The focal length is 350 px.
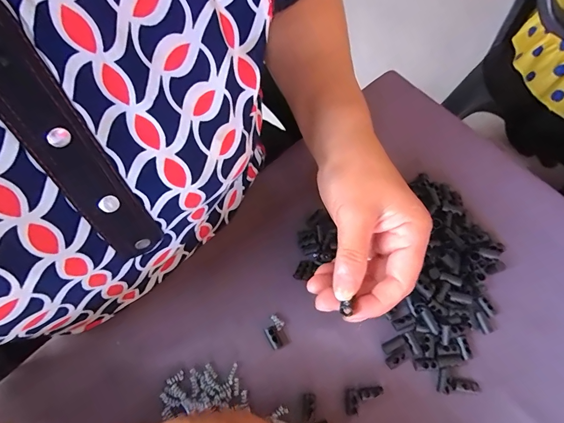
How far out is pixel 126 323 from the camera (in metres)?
0.299

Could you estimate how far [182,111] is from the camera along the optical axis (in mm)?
203

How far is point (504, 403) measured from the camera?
275 millimetres

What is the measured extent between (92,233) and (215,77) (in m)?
0.115

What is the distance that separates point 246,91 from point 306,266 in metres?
0.159

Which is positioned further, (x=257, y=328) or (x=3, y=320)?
(x=257, y=328)

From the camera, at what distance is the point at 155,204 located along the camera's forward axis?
0.217 meters

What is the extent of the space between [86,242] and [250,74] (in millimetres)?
142

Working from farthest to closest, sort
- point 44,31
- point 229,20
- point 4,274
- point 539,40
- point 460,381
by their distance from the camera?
point 539,40
point 460,381
point 229,20
point 4,274
point 44,31

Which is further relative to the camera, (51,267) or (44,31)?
(51,267)

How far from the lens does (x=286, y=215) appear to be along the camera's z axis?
1.092 feet

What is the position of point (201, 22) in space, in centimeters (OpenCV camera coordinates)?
(-4.3, -10.2, 19.0)

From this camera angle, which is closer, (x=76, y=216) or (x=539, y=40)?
(x=76, y=216)

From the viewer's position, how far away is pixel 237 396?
0.913ft

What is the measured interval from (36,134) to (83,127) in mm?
20

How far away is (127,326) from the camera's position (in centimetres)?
29.8

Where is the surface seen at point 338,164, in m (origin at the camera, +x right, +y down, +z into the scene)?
(0.039, -0.033, 0.245)

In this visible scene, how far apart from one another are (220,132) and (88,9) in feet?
0.287

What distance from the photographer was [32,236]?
0.183 metres

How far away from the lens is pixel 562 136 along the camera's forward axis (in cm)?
65.3

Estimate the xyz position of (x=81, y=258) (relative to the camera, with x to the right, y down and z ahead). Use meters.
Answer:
(-0.117, 0.028, 0.206)

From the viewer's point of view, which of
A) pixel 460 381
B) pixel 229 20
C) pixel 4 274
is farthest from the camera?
pixel 460 381
